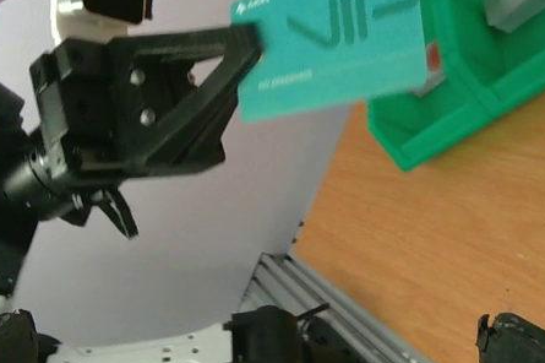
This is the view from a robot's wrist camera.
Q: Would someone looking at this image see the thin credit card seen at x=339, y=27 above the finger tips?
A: yes
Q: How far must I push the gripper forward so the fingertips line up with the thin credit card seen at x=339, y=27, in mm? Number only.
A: 120
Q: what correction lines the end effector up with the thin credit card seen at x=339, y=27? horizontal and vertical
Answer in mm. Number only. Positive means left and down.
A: -32, -40
